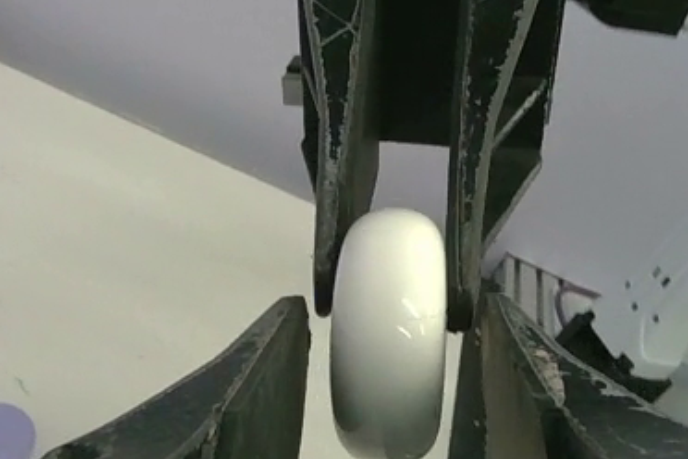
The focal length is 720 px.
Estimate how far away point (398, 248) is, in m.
0.128
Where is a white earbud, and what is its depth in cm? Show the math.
Pixel: (389, 280)
Endpoints: (331, 336), (444, 336)
Span in pixels = 444 − 331 = 113 px
Actual span ≈ 1.9 cm
Depth = focal length × actual span ÷ span in pixels = 720 × 1.9 ÷ 113 = 12.1 cm
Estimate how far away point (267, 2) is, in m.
0.779
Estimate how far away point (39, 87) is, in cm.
77.1
